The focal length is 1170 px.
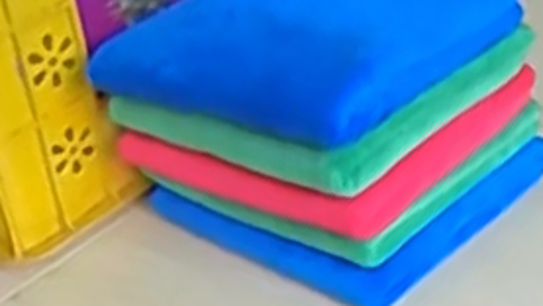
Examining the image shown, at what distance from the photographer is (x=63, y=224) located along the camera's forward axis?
72.7 centimetres

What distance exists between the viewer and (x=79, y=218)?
745mm

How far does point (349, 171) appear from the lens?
56.5cm

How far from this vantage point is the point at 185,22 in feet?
2.157

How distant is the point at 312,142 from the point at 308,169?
25mm

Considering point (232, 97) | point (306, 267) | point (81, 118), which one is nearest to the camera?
point (232, 97)

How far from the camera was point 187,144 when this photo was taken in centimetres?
66.0

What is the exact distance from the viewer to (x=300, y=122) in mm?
541

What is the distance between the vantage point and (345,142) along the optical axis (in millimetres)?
549

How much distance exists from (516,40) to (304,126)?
6.81 inches

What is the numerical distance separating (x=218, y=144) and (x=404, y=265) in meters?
0.120

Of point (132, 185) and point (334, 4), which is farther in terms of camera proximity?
point (132, 185)

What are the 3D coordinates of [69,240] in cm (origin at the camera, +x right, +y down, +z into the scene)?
(-12.3, 5.3, 71.9)

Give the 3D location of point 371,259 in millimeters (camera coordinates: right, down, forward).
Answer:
(52, 55, 602)

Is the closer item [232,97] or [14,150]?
[232,97]

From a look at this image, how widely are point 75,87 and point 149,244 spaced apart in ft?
0.347

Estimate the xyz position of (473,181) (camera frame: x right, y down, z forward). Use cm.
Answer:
(11.4, 1.6, 65.2)

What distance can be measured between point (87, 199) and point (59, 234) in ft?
0.104

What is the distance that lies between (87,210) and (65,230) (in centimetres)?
2.3

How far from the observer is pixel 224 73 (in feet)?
1.974

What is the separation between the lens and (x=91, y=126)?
2.362ft

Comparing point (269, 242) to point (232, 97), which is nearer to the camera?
point (232, 97)

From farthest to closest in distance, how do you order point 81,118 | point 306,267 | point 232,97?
point 81,118, point 306,267, point 232,97
